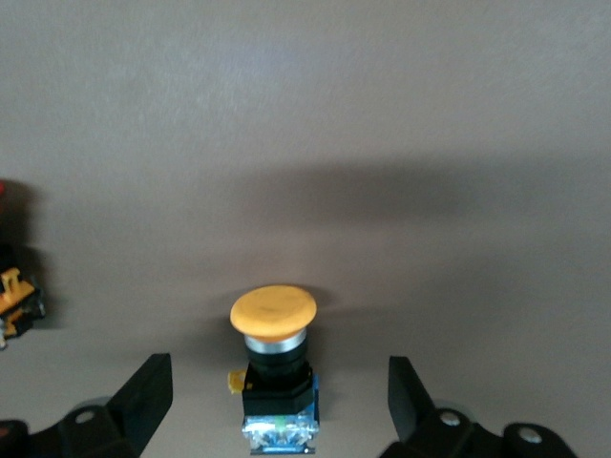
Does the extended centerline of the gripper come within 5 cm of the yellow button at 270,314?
yes

